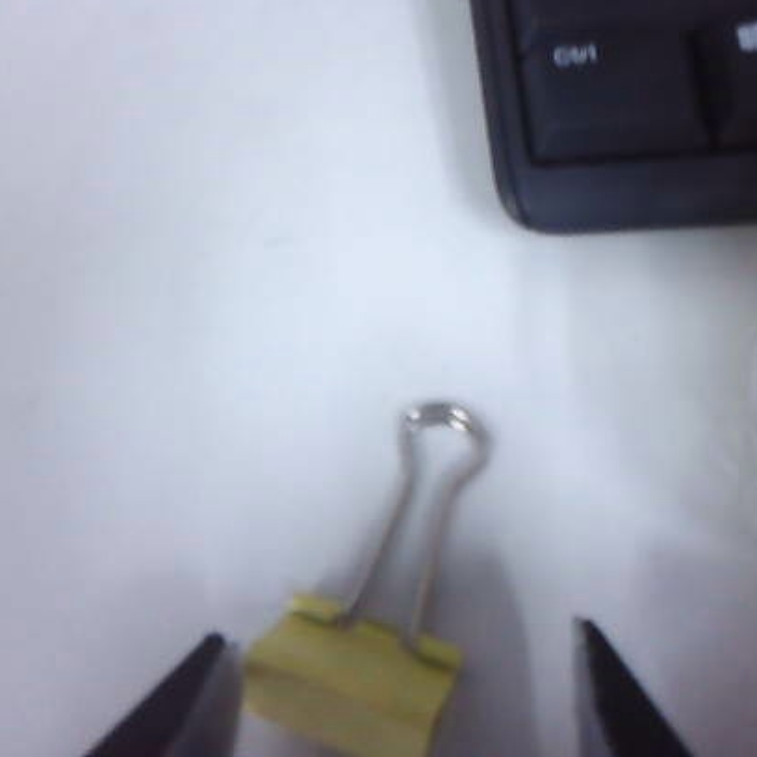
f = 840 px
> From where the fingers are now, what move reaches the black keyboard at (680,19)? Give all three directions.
right: 1.5 inches, up: 2.2 inches, forward: 3.0 inches
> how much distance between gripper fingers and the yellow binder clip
0.9 inches
